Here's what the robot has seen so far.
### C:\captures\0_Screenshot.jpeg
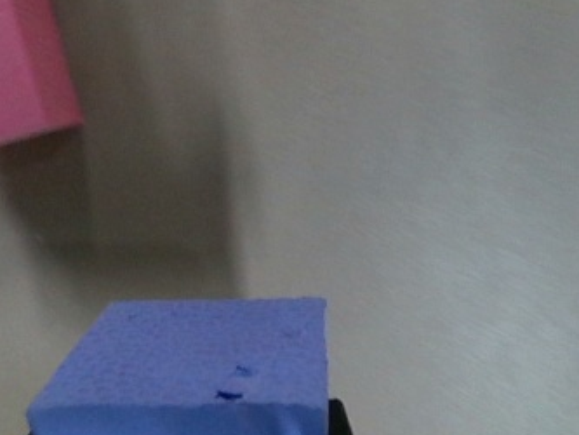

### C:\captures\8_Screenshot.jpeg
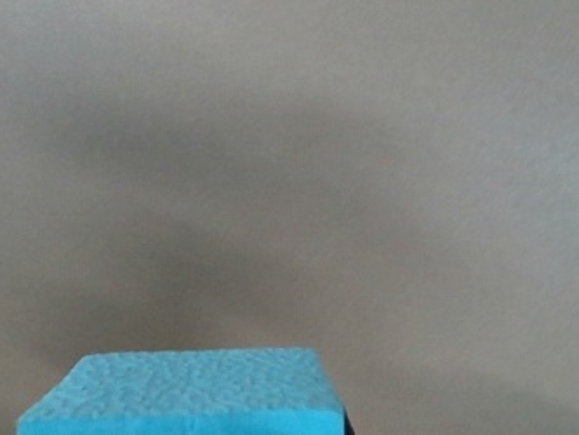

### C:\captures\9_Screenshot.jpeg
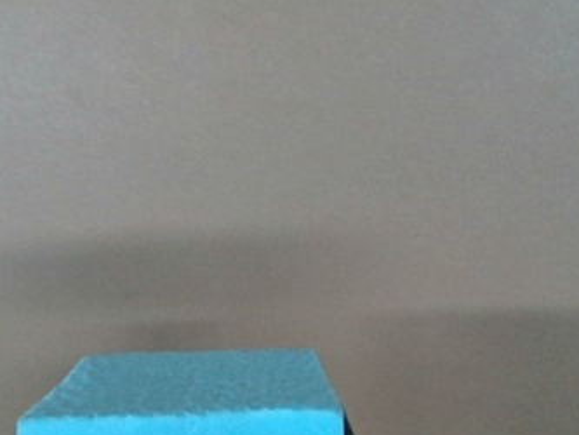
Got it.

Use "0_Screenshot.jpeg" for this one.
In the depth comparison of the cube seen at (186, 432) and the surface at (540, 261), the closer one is the cube seen at (186, 432).
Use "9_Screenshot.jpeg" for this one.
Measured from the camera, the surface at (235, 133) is 28.5 cm away.
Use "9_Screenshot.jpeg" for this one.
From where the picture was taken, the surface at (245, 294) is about 29.3 cm away.
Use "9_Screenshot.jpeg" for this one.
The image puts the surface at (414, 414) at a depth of 28.7 cm.
